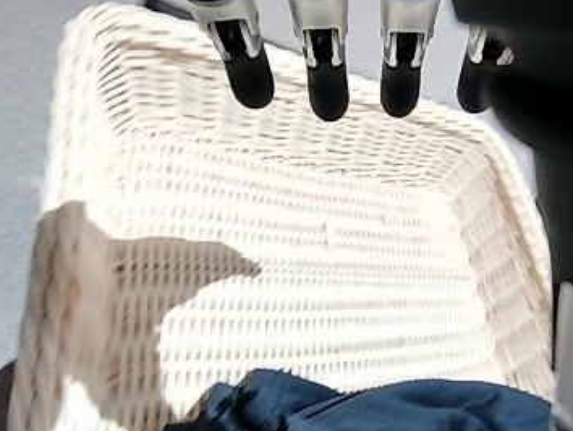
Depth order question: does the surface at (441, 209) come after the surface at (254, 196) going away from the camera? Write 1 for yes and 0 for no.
1

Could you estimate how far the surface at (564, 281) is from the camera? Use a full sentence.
The depth of the surface at (564, 281) is 63 mm.

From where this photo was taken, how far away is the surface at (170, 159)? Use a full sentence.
In this image, the depth of the surface at (170, 159) is roughly 333 mm.

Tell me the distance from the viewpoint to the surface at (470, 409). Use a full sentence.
In camera coordinates, the surface at (470, 409) has a depth of 274 mm.

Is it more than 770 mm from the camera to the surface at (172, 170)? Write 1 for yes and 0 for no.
0

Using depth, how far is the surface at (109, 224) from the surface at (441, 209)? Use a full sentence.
The vector from the surface at (109, 224) to the surface at (441, 209) has a length of 261 mm.

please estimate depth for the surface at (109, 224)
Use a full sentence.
Along the camera's viewing axis, the surface at (109, 224) is 288 mm out.

